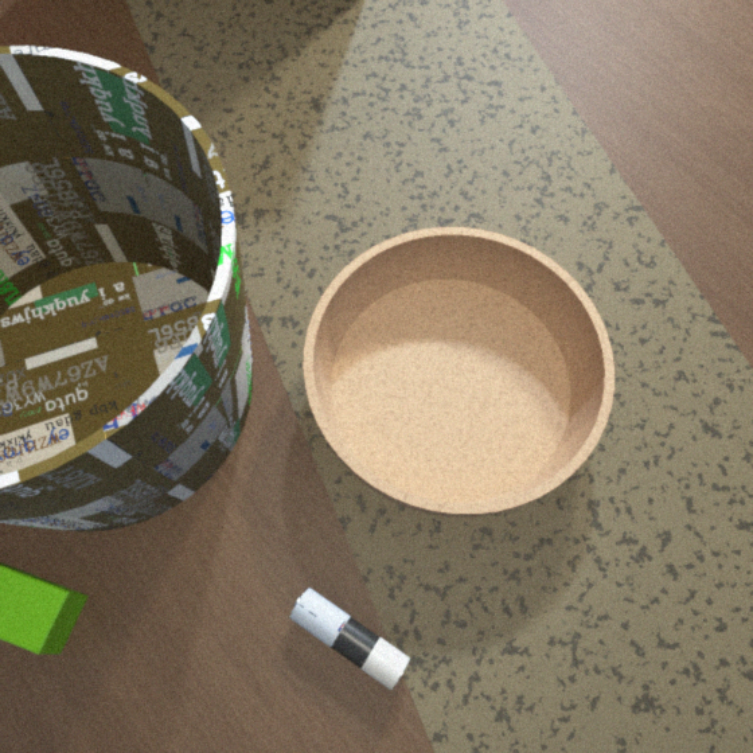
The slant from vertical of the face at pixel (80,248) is 7°.
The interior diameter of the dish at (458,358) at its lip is 126 mm.
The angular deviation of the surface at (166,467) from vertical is 6°.
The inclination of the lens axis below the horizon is 68°.
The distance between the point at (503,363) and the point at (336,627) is 143 mm.
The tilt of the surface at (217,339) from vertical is 4°.
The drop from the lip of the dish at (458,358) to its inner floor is 30 mm.
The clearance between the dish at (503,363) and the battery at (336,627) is 48 mm.
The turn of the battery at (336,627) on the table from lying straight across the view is 33°.
